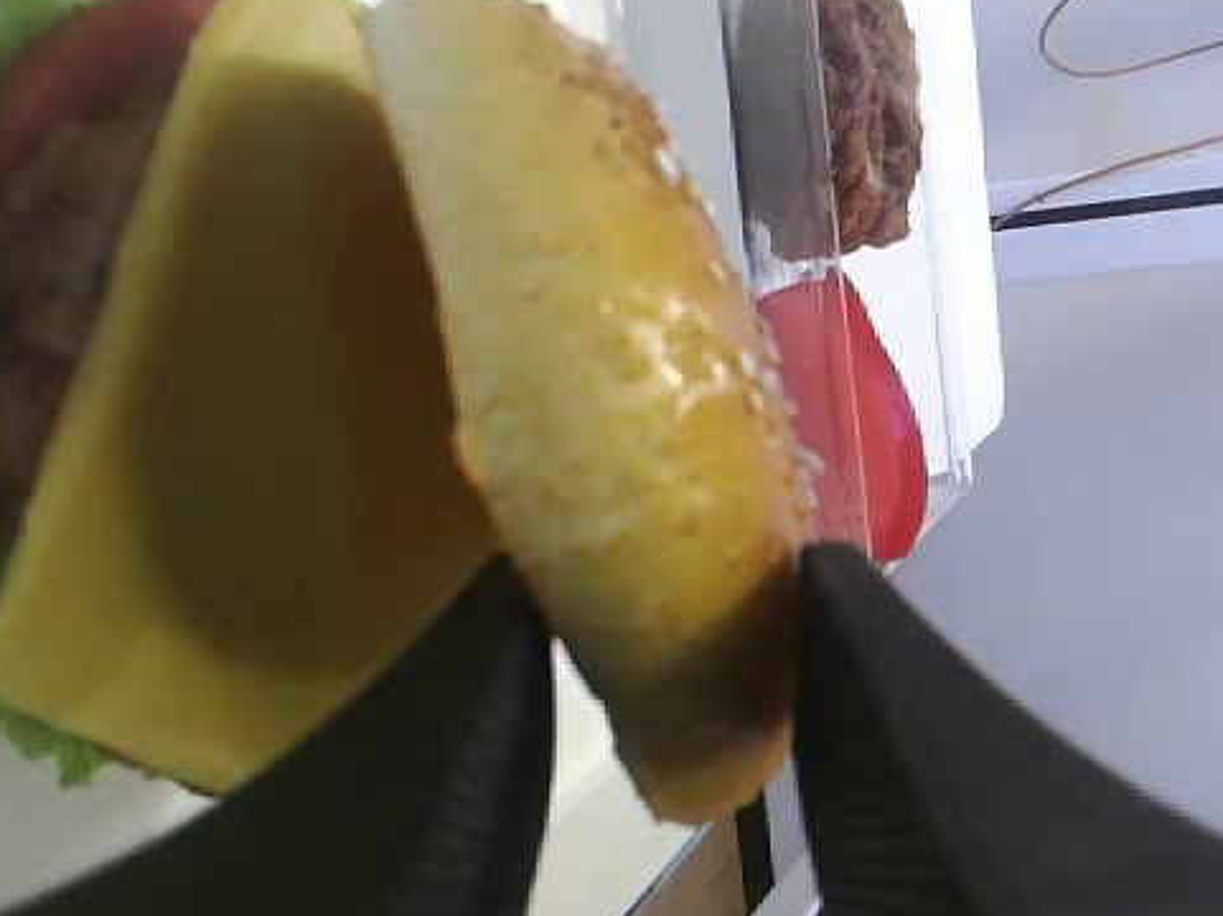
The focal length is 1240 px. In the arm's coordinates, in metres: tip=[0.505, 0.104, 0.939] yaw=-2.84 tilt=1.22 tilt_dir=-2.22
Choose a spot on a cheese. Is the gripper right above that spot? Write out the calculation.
Cheese: pixel (258, 517)
Where the gripper would land: (675, 683)
Offset right in the image ≈ -0.016 m
Offset up in the image ≈ 0.016 m
Image right, in the arm's axes = (cos(yaw), sin(yaw)) = (cos(-2.84), sin(-2.84)) = (-0.955, -0.297)
Image up, in the arm's axes = (-sin(yaw), cos(yaw)) = (0.297, -0.955)
Move = offset right × image right + offset up × image up = -0.016 × (-0.955, -0.297) + 0.016 × (0.297, -0.955) = (0.020, -0.011) m
Goal = tip + move = (0.505, 0.104) + (0.020, -0.011) = (0.525, 0.093) m
Distance to move = √(0.020² + (-0.011)²) = 0.023 m
Lined up (within 0.02 m)? 0.023 ≥ 0.02, so no
